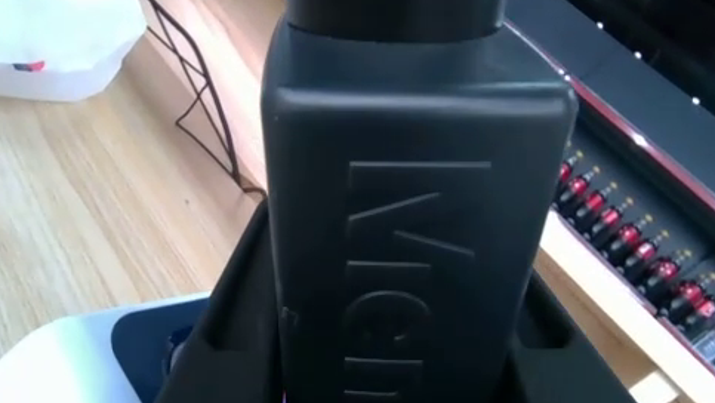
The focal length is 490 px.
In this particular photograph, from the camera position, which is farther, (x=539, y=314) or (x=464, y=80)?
(x=539, y=314)

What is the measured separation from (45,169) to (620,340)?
1.191ft

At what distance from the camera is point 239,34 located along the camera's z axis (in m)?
0.575

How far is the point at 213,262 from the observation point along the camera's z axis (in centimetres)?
31.3

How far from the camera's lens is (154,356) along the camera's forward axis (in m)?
0.114

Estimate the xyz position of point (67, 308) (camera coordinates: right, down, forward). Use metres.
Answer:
(-0.117, 0.043, 0.188)

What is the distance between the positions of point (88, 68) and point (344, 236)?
0.272 metres

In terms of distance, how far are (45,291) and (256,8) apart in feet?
1.528

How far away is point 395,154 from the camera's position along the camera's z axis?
57mm

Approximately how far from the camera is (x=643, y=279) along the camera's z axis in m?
1.688

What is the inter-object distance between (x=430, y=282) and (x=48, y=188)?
237mm

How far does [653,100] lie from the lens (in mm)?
1969

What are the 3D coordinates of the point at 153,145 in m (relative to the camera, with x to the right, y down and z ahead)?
(-0.162, -0.044, 0.378)

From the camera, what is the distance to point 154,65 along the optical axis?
53.7cm

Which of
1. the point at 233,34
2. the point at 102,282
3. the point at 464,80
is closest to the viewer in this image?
the point at 464,80

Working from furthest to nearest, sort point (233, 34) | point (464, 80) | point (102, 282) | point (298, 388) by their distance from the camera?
point (233, 34)
point (102, 282)
point (298, 388)
point (464, 80)

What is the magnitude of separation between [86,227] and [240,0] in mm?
426

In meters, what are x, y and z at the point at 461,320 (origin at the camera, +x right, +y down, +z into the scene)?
(0.015, 0.018, 0.071)

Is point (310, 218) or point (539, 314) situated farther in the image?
point (539, 314)

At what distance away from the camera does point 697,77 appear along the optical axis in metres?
2.041

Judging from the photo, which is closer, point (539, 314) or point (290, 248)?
point (290, 248)

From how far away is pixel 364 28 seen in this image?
62mm

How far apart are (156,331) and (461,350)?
81 millimetres
